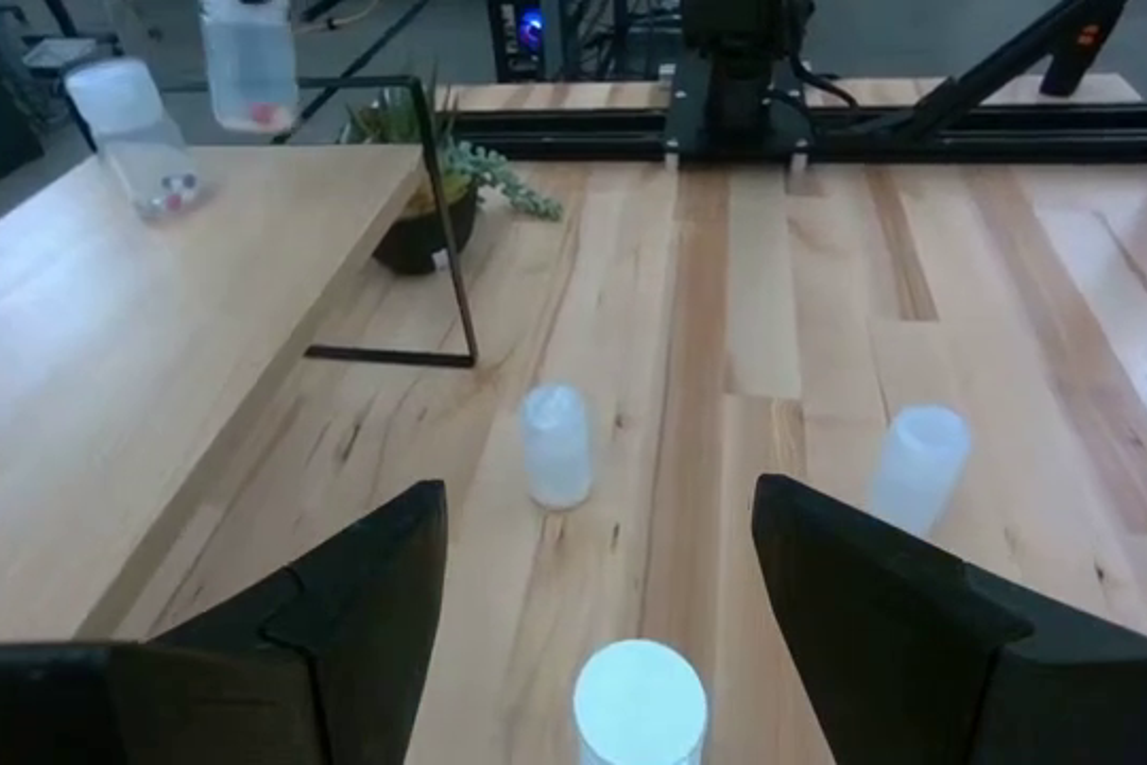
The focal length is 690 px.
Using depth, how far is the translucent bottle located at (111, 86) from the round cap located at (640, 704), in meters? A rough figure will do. 0.32 meters.
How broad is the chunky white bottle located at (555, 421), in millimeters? 33 millimeters.
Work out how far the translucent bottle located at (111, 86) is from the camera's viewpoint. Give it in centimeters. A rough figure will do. 29 centimeters.
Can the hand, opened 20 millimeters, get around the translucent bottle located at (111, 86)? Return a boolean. False
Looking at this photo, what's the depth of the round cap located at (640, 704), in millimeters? 202 millimeters.
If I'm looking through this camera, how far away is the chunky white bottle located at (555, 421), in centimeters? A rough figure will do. 32 centimeters.
